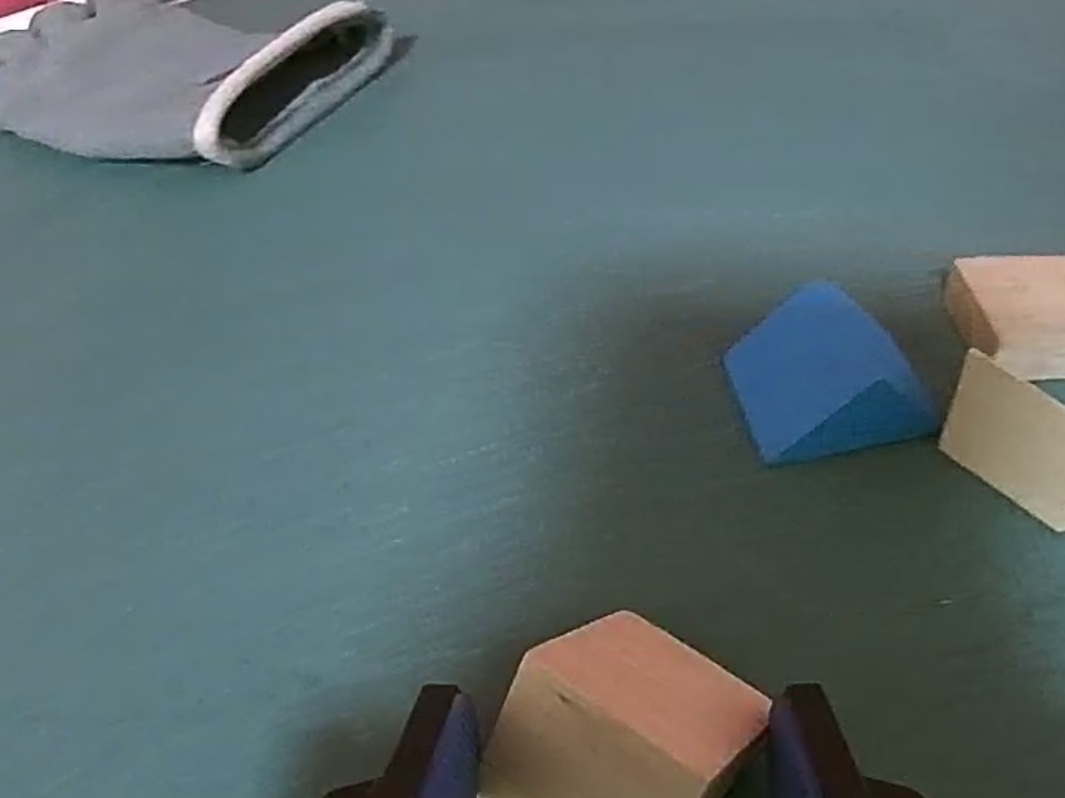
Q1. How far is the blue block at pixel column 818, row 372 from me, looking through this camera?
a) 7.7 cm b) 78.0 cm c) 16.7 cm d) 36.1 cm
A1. c)

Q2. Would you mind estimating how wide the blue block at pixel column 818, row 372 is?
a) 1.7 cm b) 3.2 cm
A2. b)

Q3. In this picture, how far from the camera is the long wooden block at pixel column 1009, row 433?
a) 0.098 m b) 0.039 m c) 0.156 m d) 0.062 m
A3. c)

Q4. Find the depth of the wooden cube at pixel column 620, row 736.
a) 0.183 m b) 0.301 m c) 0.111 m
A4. c)

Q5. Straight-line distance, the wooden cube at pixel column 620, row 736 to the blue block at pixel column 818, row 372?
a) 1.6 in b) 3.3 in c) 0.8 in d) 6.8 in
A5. b)

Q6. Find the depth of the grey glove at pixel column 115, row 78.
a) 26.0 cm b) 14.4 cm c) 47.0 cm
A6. a)

